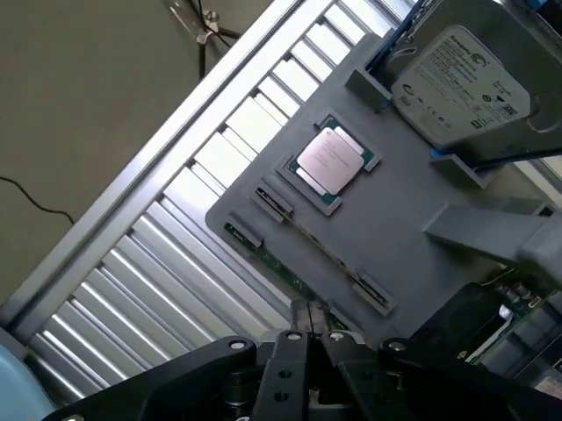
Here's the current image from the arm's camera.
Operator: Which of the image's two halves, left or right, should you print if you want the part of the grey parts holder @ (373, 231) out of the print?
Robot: left
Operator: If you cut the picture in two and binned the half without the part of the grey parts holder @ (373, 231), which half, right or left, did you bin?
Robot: left
